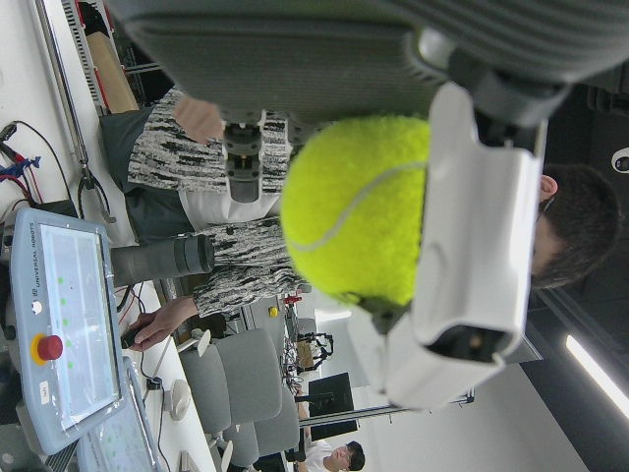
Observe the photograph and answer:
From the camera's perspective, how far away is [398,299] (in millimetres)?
78

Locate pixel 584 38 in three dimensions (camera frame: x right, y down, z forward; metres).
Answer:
(0.028, -0.021, 0.047)

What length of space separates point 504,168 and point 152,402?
3.878 ft

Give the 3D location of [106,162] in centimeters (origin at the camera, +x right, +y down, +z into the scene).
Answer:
(-48.5, -16.9, 104.8)

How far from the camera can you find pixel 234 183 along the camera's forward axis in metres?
0.184

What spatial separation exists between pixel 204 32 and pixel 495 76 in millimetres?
39

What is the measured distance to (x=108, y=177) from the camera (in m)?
1.054

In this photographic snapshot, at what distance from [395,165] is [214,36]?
0.035 metres

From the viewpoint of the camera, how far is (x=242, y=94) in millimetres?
78

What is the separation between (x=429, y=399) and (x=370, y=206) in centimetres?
3.3

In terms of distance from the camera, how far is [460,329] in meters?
0.062

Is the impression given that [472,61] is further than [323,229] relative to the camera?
No

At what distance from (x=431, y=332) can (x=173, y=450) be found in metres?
1.192

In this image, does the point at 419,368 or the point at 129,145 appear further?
the point at 129,145

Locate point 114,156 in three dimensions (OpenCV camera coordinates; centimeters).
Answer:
(-45.9, -18.0, 103.3)

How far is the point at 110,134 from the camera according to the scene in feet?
3.389

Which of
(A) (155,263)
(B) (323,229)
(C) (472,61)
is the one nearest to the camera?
(C) (472,61)

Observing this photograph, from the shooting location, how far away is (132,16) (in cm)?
6.2

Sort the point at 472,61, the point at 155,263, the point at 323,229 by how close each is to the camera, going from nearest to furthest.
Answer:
1. the point at 472,61
2. the point at 323,229
3. the point at 155,263

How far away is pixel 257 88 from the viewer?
0.076 m

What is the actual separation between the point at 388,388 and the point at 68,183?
949 millimetres

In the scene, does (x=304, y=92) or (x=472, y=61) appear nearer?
(x=472, y=61)

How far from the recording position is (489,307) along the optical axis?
2.27 inches
